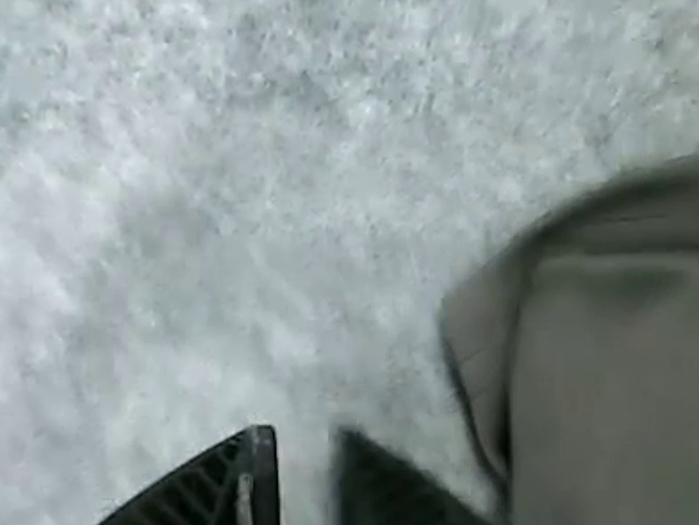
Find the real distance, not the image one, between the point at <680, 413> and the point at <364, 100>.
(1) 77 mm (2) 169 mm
1
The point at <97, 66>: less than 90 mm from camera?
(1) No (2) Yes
1
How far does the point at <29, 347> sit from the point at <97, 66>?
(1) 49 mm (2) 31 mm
1
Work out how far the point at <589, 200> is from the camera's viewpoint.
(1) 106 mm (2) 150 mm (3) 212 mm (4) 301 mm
2
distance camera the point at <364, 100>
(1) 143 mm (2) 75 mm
1
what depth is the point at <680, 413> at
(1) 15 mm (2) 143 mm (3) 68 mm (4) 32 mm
2
